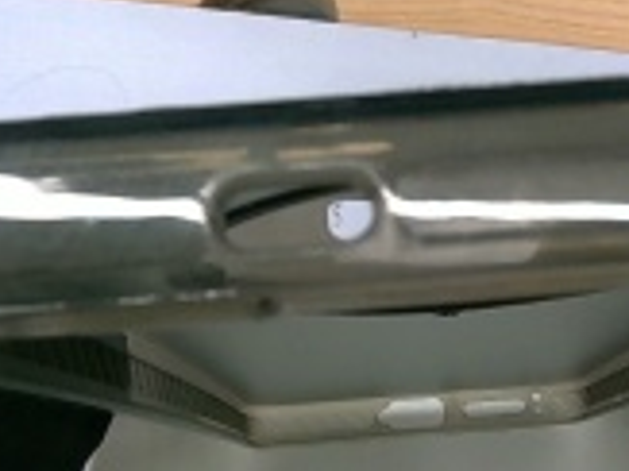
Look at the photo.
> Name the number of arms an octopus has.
An octopus has eight arms.
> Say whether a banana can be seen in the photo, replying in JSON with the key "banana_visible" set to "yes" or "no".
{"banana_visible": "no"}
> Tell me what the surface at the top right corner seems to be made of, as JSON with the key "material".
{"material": "wood"}
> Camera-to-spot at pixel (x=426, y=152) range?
about 46mm
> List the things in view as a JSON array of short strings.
["shiny grey object with a rounded slot", "pale flat surface", "light brown surface with grain", "dark area at the lower left"]
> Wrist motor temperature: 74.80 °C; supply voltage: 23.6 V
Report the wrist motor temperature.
74.80 °C
